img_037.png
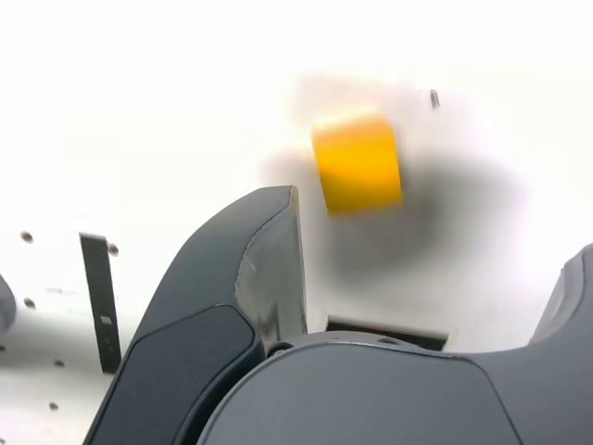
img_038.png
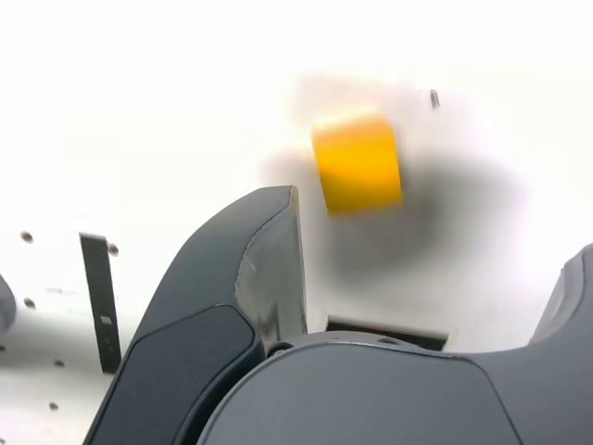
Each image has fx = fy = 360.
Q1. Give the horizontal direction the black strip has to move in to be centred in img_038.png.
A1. right

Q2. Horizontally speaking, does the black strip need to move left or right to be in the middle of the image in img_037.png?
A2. right

